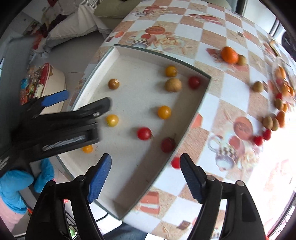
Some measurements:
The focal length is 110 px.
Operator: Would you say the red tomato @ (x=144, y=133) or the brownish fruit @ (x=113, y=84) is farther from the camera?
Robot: the brownish fruit
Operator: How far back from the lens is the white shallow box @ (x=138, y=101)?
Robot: 7.7 inches
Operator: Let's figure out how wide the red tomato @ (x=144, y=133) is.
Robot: 0.9 inches
